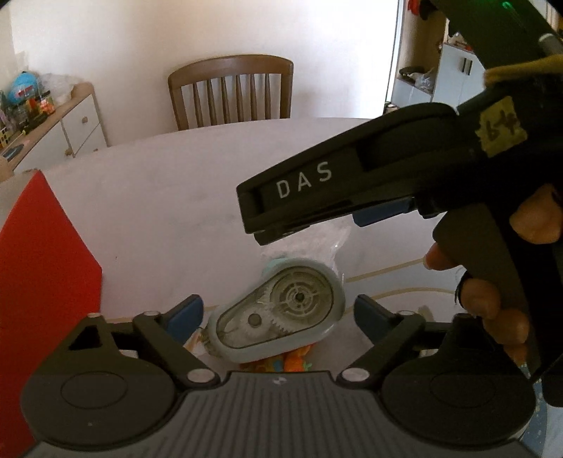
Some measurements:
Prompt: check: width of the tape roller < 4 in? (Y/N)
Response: Y

